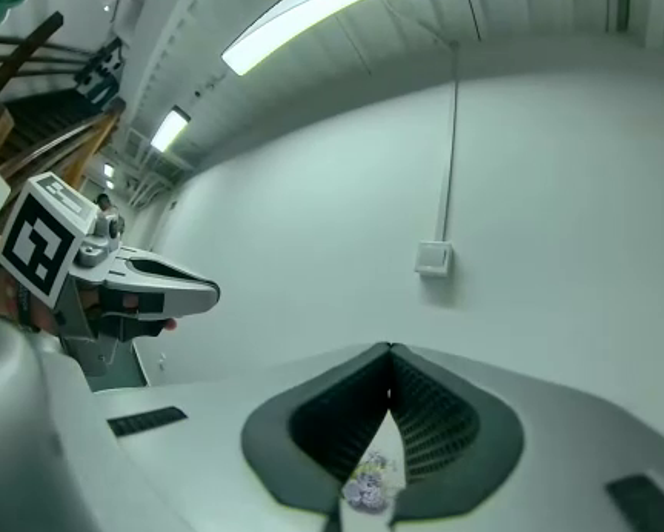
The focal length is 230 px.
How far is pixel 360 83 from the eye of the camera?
3.749ft

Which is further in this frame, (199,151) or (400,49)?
(199,151)

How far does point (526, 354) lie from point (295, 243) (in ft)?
2.777

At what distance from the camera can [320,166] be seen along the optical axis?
3.414 feet

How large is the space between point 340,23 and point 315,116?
56.4 cm

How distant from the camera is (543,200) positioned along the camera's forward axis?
410 mm

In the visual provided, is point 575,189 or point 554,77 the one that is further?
point 554,77

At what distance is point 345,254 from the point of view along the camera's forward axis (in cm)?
77.0

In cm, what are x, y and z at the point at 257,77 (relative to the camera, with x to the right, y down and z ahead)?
(-64.2, -137.3, 144.7)

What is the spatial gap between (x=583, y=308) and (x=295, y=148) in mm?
1444

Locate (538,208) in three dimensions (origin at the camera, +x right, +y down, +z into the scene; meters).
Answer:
(0.504, -0.133, 0.416)

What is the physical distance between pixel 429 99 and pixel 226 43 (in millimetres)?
1515

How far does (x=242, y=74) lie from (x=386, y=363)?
1.605 m

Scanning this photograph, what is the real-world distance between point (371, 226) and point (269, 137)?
52.41 inches

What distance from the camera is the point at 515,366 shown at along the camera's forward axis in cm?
37.7

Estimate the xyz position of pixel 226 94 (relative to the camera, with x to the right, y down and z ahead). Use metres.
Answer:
(-1.001, -1.430, 1.708)

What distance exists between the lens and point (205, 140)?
2.531 m

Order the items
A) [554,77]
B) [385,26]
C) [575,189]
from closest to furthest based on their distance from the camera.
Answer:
[575,189] → [554,77] → [385,26]

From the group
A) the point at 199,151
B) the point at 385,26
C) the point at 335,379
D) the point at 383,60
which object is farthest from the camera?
the point at 199,151

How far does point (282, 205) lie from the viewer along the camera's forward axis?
112.5cm

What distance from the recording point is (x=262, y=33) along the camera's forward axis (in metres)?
0.811

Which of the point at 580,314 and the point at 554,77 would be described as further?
the point at 554,77

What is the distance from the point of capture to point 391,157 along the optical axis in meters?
0.781
